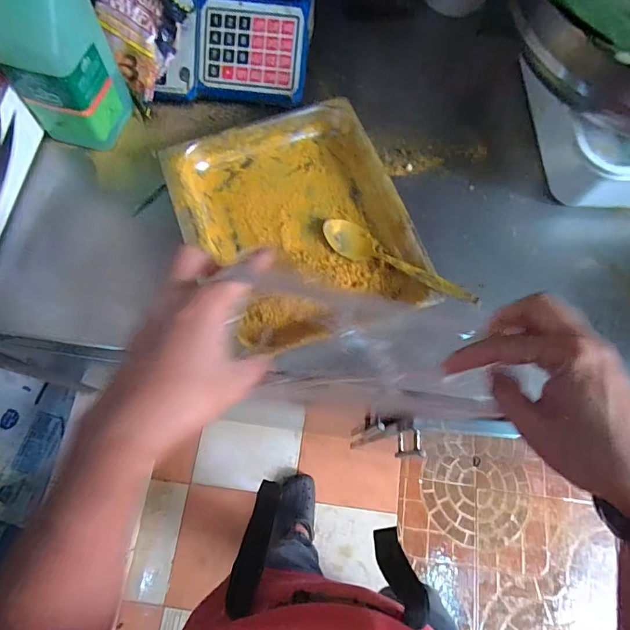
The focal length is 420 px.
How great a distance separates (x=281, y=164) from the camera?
512 mm

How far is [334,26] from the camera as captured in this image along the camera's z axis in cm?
62.2

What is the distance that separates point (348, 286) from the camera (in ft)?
1.485

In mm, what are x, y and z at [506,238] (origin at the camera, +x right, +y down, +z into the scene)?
(225, -90, 492)

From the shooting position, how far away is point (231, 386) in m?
0.232

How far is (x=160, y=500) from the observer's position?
1.129 m

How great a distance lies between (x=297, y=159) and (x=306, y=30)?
15.6 cm

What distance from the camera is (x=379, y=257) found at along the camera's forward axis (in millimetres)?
470

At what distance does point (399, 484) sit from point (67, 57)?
3.873ft

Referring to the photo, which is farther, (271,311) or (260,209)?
(260,209)

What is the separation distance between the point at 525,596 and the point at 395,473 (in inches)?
18.17

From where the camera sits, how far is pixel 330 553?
1.125m

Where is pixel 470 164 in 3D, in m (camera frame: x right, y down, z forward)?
(0.197, -0.191, 0.530)

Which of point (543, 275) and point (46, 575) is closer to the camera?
point (46, 575)

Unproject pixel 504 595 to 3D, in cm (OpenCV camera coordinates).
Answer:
(51.3, 76.0, 113.1)

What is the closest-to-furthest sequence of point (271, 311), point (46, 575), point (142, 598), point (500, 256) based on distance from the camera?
point (46, 575) < point (271, 311) < point (500, 256) < point (142, 598)

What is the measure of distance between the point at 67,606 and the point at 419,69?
750 mm

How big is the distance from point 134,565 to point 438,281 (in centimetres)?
113.1

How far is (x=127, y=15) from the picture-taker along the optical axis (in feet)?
1.578

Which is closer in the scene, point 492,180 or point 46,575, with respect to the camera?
point 46,575

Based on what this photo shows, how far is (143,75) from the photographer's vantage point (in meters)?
0.502

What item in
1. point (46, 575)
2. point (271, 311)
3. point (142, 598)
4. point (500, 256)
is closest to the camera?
point (46, 575)

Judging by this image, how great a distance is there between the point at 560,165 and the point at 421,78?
294 mm
